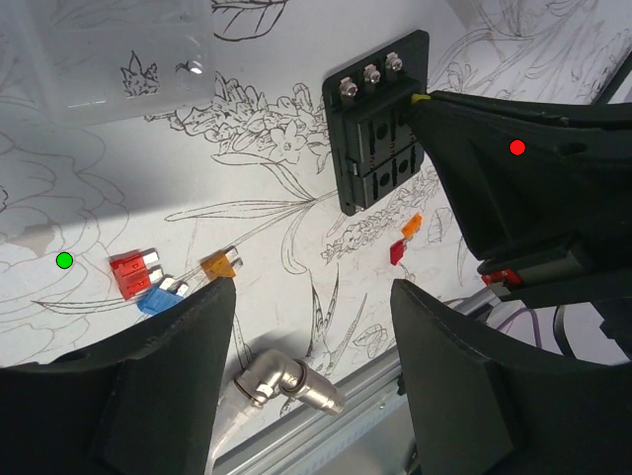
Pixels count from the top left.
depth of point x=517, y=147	0.151m.
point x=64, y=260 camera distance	0.143m.
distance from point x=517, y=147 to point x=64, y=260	0.179m.
